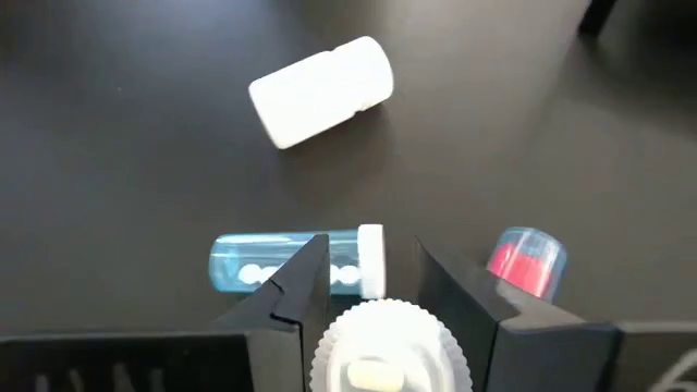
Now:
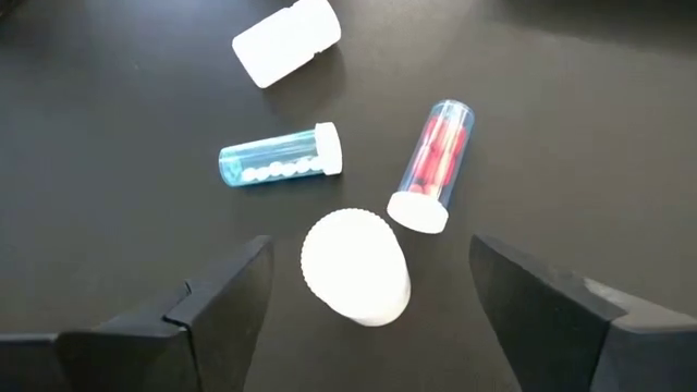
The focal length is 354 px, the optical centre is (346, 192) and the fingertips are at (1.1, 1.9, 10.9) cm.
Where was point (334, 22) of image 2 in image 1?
[386, 77]
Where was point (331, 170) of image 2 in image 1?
[369, 293]
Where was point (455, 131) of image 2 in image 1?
[546, 271]
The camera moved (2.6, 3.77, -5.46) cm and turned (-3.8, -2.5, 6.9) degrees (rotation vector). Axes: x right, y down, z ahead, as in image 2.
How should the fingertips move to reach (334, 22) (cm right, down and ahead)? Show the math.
Same point in image 1: (386, 77)
Lens distortion: small
Corrected for the turn = (386, 77) rotated by (3.8, 2.5, -6.9) degrees = (387, 45)
Parallax in x = 387 - 334 = 53 px
Pixels from centre = 387 - 346 = 41 px
Depth = (focal length * move right - pixels from centre * move ahead) / parallax = (354 * 2.6 - 41 * (-5.46)) / 53 = (920.4 - (-223.86)) / 53 = 1144.26 / 53 = 21.6 cm
Right of the camera = (x - centre x) * depth / focal length = (334 - 346) * 21.6 / 354 = -0.7 cm
Down from the camera = (y - centre y) * depth / focal length = (22 - 192) * 21.6 / 354 = -10.4 cm
From the fingertips = (right, down, depth) - fingertips = (-0.7, -10.4, 21.6) - (1.1, 1.9, 10.9) = (-1.8, -12.3, 10.7) cm
Would closing now pinch that exact spot? no
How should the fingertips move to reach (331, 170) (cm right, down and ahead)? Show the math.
Same point in image 1: (369, 293)
Lens distortion: small
Corrected for the turn = (369, 293) rotated by (3.8, 2.5, -6.9) degrees = (394, 264)
Parallax in y = 264 - 170 = 94 px
Pixels from centre = 264 - 192 = 72 px
Depth = (focal length * move down - pixels from centre * move ahead) / parallax = (354 * 3.77 - 72 * (-5.46)) / 94 = (1334.58 - (-393.12)) / 94 = 1727.7 / 94 = 18.4 cm
Right of the camera = (x - centre x) * depth / focal length = (331 - 346) * 18.4 / 354 = -0.8 cm
Down from the camera = (y - centre y) * depth / focal length = (170 - 192) * 18.4 / 354 = -1.1 cm
From the fingertips = (right, down, depth) - fingertips = (-0.8, -1.1, 18.4) - (1.1, 1.9, 10.9) = (-1.9, -3.0, 7.5) cm
Would closing now pinch that exact spot? no
